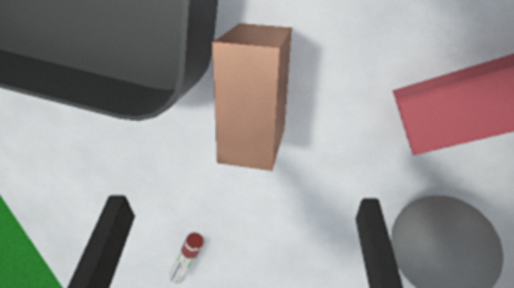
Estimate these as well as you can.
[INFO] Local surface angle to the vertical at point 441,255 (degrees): 51°
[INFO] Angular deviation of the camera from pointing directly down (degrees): 34°
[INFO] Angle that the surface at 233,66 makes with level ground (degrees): 0°
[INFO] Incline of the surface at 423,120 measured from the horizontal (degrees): 0°
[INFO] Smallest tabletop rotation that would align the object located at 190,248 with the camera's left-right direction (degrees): 66°
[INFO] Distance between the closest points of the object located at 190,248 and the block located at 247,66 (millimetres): 107 mm
